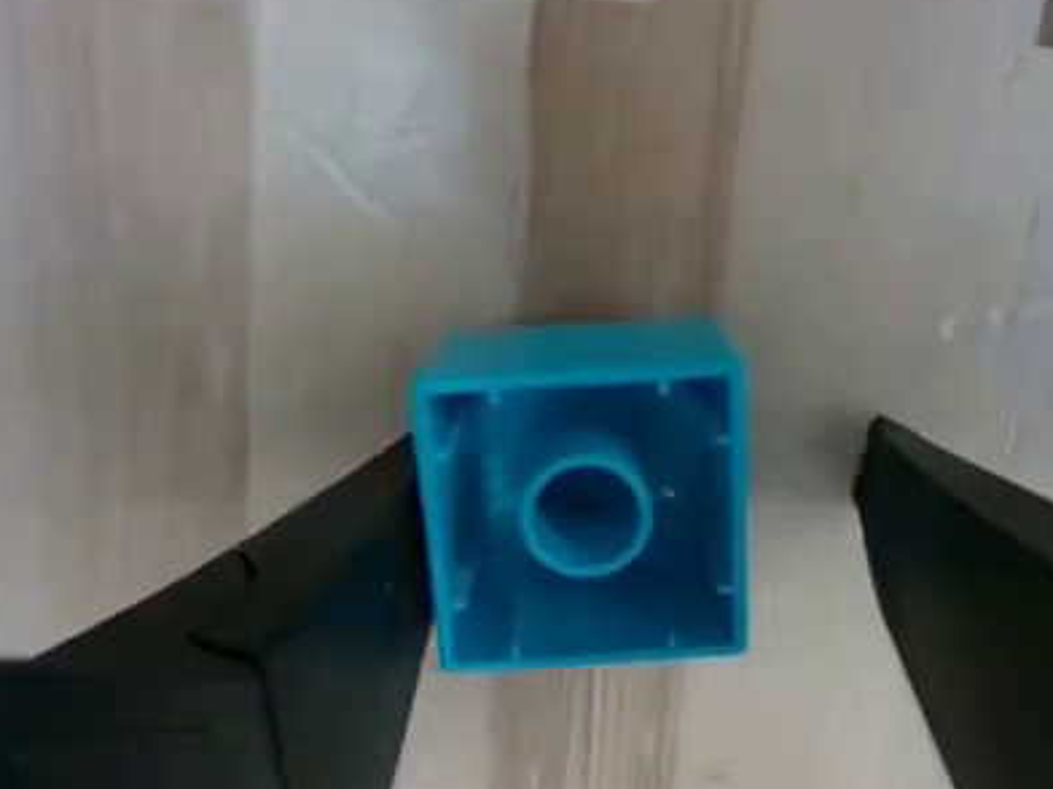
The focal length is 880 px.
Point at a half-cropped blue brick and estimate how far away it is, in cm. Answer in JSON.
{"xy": [578, 417], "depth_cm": 8.8}
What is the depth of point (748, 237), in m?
0.101
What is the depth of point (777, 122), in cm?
9.8
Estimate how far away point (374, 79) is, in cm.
9.6
